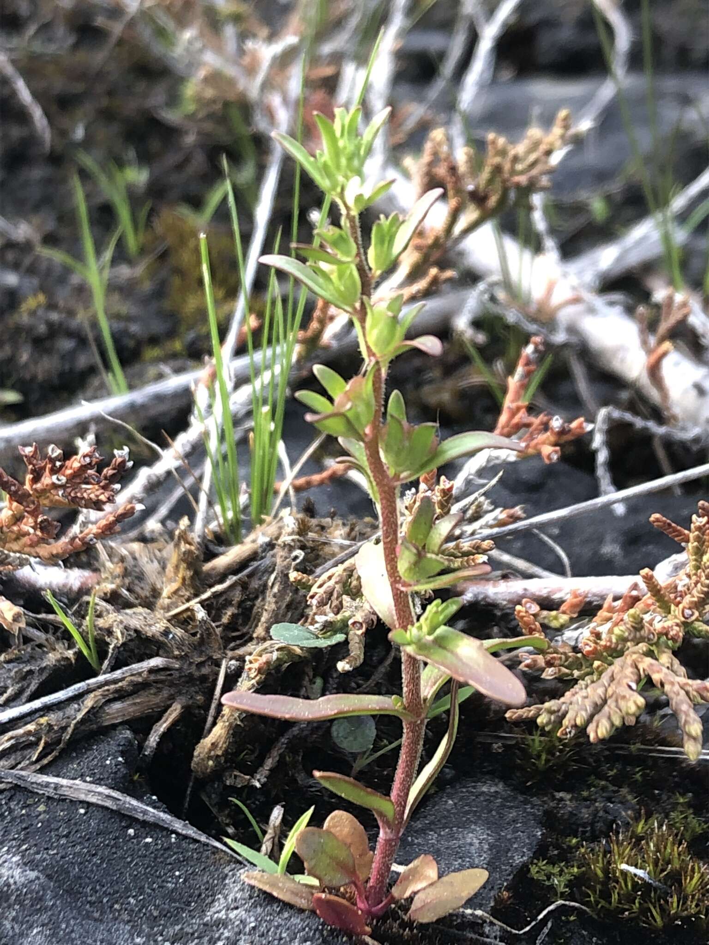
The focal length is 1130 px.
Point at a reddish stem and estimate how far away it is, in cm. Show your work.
Pixel: (402, 619)
Edge pixels: (355, 218), (383, 907)
Size in the image = sqrt((383 - 355)^2 + (907 - 218)^2) = 690 px
True size ≈ 8.1 cm
Distance = focal length * true size / size in the image = 1130 * 8.1 / 690 = 13.3 cm
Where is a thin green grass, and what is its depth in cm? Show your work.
Pixel: (217, 457)
Edge pixels: (202, 233), (233, 542)
Size in the image = sqrt((233 - 202)^2 + (542 - 233)^2) = 311 px
True size ≈ 4.9 cm
Distance = focal length * true size / size in the image = 1130 * 4.9 / 311 = 17.8 cm
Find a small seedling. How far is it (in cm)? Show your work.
Pixel: (393, 555)
Edge pixels: (359, 112), (410, 918)
Size in the image = sqrt((410 - 359)^2 + (918 - 112)^2) = 808 px
True size ≈ 9.3 cm
Distance = focal length * true size / size in the image = 1130 * 9.3 / 808 = 13.0 cm
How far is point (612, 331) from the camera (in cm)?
23.3
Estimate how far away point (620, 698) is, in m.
0.136
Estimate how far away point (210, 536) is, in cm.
18.0
